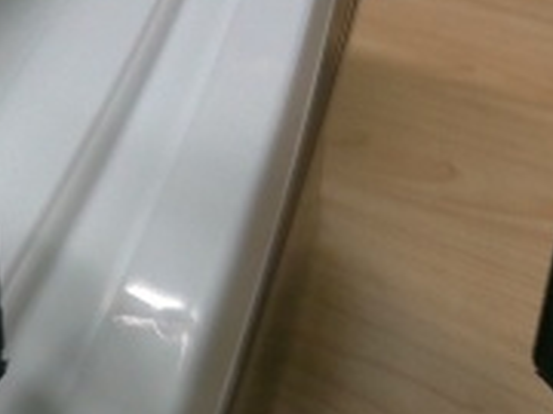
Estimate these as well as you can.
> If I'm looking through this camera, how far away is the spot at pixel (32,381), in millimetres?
98 mm
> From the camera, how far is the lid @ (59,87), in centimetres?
15.9 cm
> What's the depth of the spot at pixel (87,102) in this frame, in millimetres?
153 mm
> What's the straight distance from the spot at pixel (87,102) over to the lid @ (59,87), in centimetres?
1.2 cm
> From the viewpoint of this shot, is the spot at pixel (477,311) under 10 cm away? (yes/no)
no
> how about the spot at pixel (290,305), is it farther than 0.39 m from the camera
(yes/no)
no
